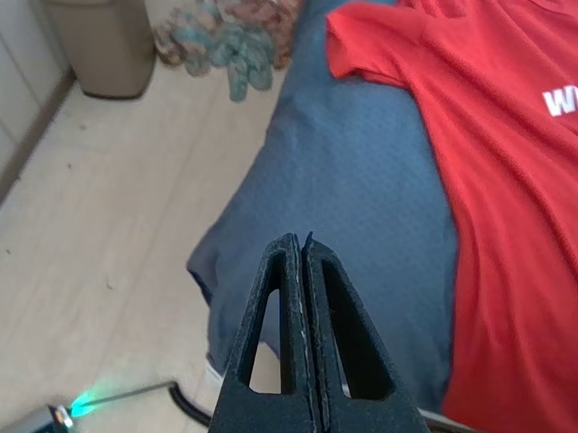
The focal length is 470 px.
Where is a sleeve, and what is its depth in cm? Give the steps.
Position in the image: (375, 31)
Edges: (326, 36), (418, 49)
Apparent span = sqrt((418 - 326)^2 + (49 - 36)^2) = 93 px
Physical span ≈ 9.1 cm
Depth = focal length * physical span / apparent span = 470 * 9.1 / 93 = 46.0 cm
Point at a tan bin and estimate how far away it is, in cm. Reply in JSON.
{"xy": [103, 26], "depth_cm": 105.8}
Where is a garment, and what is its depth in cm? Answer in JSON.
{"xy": [565, 88], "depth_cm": 41.9}
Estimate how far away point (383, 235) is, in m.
0.401
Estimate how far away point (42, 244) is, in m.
1.120
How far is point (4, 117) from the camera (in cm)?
111.3
